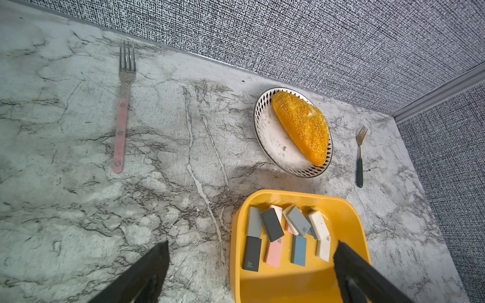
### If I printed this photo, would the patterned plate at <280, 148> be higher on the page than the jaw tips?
Yes

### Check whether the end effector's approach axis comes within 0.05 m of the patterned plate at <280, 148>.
No

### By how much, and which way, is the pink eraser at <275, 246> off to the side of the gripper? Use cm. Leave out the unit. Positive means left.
-4.6

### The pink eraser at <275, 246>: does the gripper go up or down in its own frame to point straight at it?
down

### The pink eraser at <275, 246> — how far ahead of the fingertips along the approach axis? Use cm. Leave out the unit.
12.3

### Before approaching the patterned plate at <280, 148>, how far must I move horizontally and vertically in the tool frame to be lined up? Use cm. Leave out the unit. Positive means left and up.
(-7.0, -6.5)

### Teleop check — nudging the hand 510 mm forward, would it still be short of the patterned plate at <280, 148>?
No

